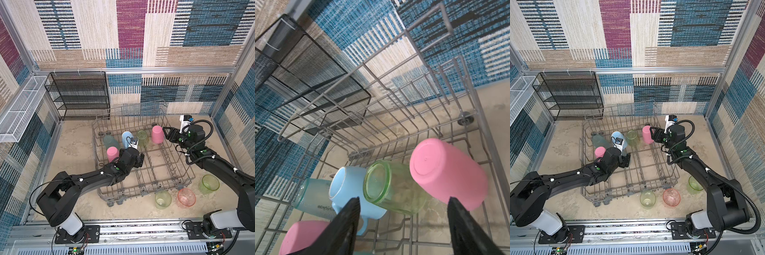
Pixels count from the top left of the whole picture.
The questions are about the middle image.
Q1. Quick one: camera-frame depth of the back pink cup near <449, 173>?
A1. approximately 17.5 cm

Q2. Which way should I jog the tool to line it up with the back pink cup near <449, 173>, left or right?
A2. right

